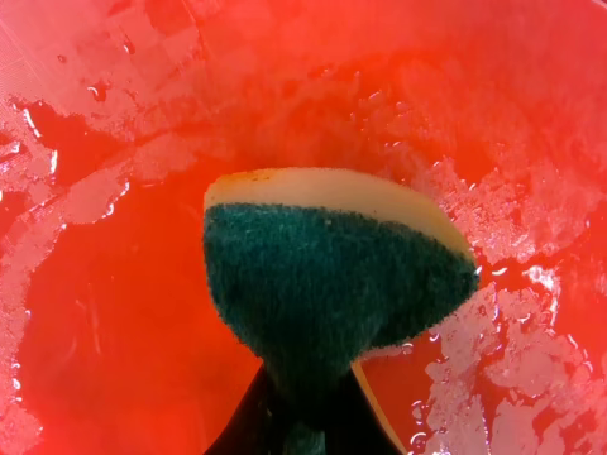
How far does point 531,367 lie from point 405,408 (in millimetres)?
71

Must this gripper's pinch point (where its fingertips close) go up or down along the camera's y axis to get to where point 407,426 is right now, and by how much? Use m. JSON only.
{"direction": "down", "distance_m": 0.053}

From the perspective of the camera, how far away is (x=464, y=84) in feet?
0.555

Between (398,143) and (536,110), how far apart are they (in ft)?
0.240

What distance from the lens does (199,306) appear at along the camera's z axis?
0.473 ft

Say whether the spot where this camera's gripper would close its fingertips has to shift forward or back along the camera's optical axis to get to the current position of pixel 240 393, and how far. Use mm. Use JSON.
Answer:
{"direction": "forward", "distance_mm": 57}

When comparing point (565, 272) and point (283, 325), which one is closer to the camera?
point (283, 325)

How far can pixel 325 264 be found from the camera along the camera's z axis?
74 mm

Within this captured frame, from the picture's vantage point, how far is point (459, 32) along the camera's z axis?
0.545ft

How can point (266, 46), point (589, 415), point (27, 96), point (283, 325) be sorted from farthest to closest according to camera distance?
point (589, 415), point (266, 46), point (27, 96), point (283, 325)

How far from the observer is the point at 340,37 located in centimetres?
15.1

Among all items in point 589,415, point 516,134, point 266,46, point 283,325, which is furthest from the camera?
point 589,415

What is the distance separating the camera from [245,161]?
5.68 inches

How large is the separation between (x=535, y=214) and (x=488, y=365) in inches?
2.91

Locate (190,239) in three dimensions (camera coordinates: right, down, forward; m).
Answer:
(-0.039, 0.004, 0.141)

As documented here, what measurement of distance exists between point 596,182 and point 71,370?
0.785 feet

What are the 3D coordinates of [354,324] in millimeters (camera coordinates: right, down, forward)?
(9, 17, 74)

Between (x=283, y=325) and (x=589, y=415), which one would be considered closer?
(x=283, y=325)

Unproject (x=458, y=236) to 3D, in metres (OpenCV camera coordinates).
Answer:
(0.065, 0.004, 0.173)

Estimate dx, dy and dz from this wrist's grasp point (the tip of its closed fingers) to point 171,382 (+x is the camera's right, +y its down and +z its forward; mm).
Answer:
(-47, 20, 49)

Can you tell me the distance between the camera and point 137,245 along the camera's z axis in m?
0.136

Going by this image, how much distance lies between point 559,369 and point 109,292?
21.1 cm

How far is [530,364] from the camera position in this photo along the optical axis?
0.645 feet

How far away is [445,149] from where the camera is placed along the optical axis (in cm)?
16.9

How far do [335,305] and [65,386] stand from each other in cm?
11.0

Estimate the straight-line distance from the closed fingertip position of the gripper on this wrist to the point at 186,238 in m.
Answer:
0.068

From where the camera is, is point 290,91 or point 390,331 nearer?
point 390,331
